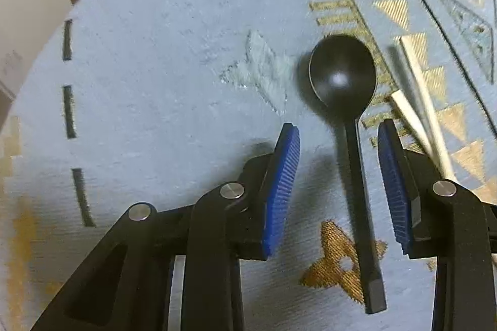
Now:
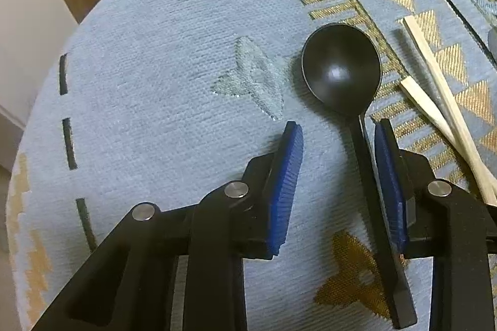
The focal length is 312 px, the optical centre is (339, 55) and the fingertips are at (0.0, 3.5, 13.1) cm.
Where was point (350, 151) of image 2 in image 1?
[343, 150]
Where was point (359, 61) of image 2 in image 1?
[360, 70]
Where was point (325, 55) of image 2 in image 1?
[329, 59]
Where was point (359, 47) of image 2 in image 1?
[361, 57]
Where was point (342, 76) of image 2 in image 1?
[343, 81]
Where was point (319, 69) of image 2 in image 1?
[323, 71]
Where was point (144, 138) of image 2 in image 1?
[151, 116]
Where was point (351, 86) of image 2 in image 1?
[350, 91]
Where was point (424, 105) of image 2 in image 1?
[409, 117]
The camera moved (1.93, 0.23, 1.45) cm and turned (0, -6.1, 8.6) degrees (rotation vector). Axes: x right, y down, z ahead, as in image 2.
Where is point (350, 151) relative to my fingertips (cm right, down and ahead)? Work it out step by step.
Same point in image 1: (343, 150)
Lens distortion: small
With the camera's turn undone = (343, 150) rotated by (0, 6.1, -8.6) degrees = (391, 147)
Disparity in x = 391 − 350 = 41 px
Pixels from centre = 391 − 339 = 52 px
Depth = (focal length × move right − pixels from centre × move ahead) ÷ disparity = (312 × 1.93 − 52 × 1.45) ÷ 41 = (602.16 − 75.4) ÷ 41 = 526.76 ÷ 41 = 12.8 cm
Right of the camera = (x − centre x) × depth ÷ focal length = (350 − 339) × 12.8 ÷ 312 = 0.5 cm
Down from the camera = (y − centre y) × depth ÷ focal length = (151 − 55) × 12.8 ÷ 312 = 3.9 cm
From the fingertips = (right, down, depth) − fingertips = (0.5, 3.9, 12.8) − (0.0, 3.5, 13.1) = (0.5, 0.4, -0.3) cm
Between the fingers? yes
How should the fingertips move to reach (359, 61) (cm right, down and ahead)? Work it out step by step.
Same point in image 1: (360, 70)
Lens distortion: small
With the camera's turn undone = (360, 70) rotated by (0, 6.1, -8.6) degrees = (396, 64)
Disparity in x = 396 − 359 = 37 px
Pixels from centre = 396 − 339 = 57 px
Depth = (focal length × move right − pixels from centre × move ahead) ÷ disparity = (312 × 1.93 − 57 × 1.45) ÷ 37 = (602.16 − 82.65) ÷ 37 = 519.51 ÷ 37 = 14.0 cm
Right of the camera = (x − centre x) × depth ÷ focal length = (359 − 339) × 14.0 ÷ 312 = 0.9 cm
Down from the camera = (y − centre y) × depth ÷ focal length = (61 − 55) × 14.0 ÷ 312 = 0.3 cm
From the fingertips = (right, down, depth) − fingertips = (0.9, 0.3, 14.0) − (0.0, 3.5, 13.1) = (0.9, -3.2, 0.9) cm
Between the fingers? no
